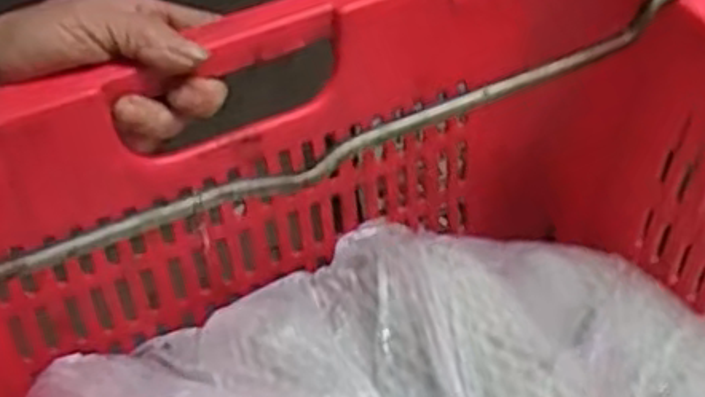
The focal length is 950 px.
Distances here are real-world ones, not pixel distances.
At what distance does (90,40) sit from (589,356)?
0.259m

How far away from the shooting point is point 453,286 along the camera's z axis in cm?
46.4

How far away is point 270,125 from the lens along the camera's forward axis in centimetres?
46.1

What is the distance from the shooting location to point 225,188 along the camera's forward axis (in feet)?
1.237

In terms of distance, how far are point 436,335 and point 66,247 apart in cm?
17.6

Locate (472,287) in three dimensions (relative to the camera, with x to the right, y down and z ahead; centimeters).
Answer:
(5.8, 4.2, 46.5)

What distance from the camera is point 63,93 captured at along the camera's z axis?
1.329 ft

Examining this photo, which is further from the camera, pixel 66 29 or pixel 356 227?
pixel 356 227

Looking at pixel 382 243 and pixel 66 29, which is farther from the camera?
pixel 382 243

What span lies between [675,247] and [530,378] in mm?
140

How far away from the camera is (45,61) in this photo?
405 mm

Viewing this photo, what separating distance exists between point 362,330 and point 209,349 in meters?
0.076

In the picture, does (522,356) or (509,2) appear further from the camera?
(509,2)

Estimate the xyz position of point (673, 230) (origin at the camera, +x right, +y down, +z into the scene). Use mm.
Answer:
(166, 16, 501)

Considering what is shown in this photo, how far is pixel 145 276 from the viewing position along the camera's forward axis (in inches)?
18.89

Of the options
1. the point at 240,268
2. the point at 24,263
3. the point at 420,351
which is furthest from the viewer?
the point at 240,268

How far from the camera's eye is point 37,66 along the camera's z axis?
40.4 centimetres

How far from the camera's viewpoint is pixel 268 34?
0.442 metres

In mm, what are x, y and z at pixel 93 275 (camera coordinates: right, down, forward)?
(-125, 37, 461)

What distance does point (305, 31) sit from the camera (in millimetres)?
453

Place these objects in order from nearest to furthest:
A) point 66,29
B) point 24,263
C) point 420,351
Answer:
point 24,263 → point 66,29 → point 420,351

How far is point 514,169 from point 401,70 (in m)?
0.114

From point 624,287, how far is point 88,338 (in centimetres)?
27.4
